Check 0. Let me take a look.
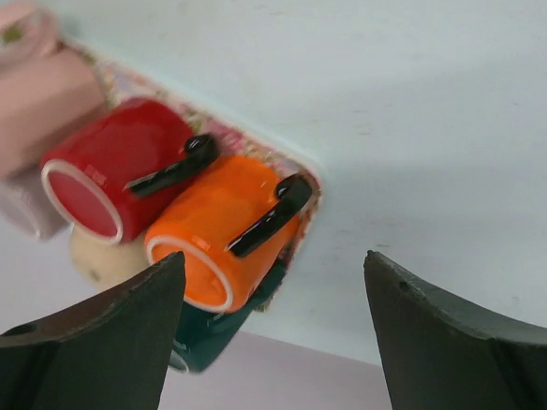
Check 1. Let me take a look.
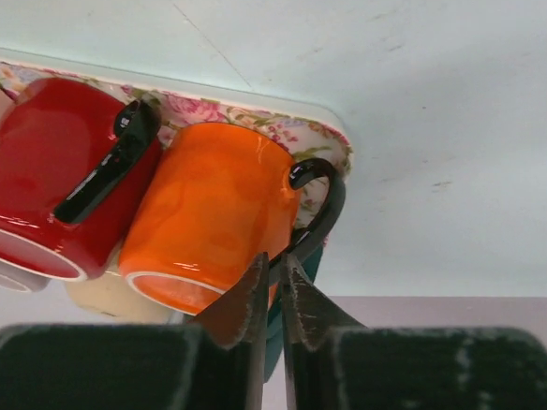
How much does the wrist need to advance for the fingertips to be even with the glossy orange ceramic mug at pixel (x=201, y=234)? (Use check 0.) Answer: 5.1 centimetres.
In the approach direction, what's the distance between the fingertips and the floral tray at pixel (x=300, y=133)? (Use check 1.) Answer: 7.3 centimetres forward.
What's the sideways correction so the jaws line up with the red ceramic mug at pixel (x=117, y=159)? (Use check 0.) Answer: I'd say 10.3 centimetres to the left.
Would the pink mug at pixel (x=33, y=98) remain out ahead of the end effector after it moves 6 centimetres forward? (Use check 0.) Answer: Yes
